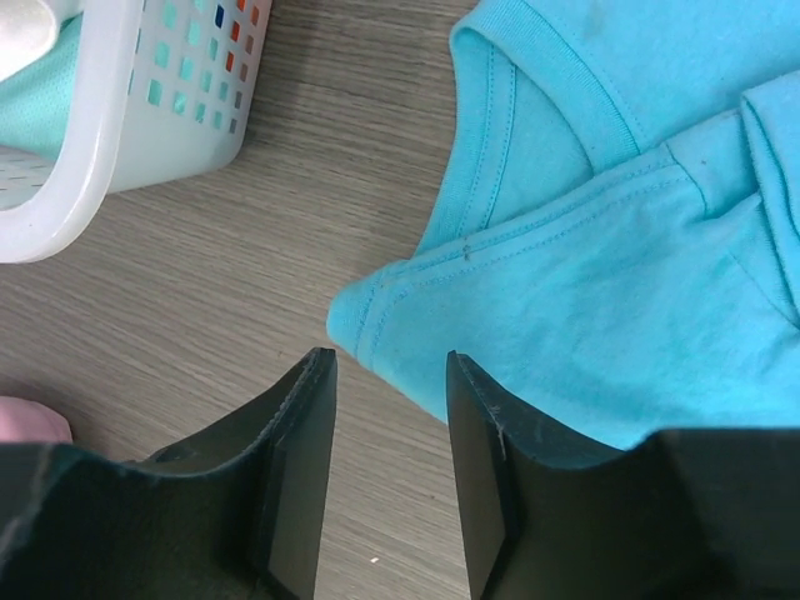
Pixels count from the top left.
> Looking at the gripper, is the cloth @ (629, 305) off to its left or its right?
right
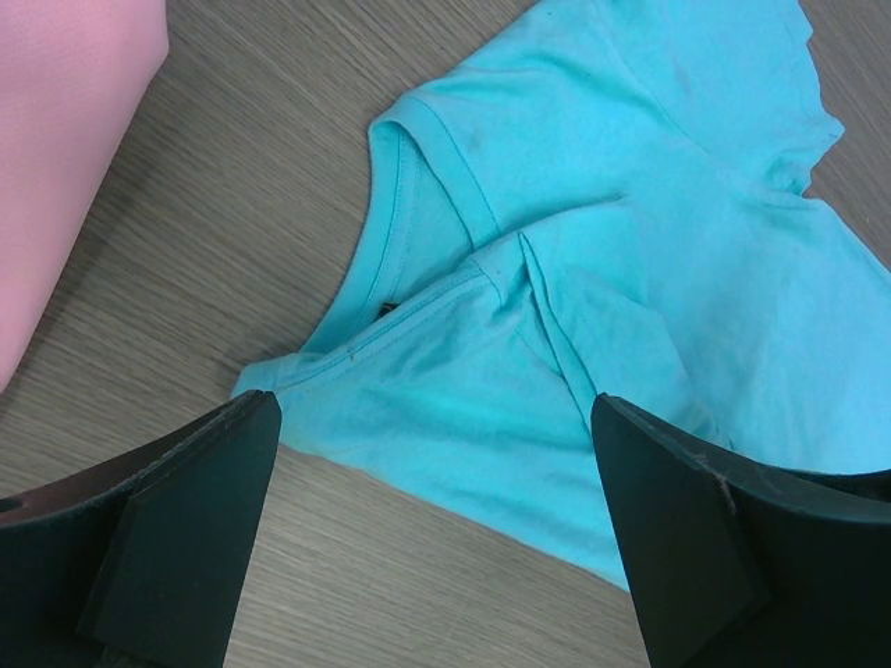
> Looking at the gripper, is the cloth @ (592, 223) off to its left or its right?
right
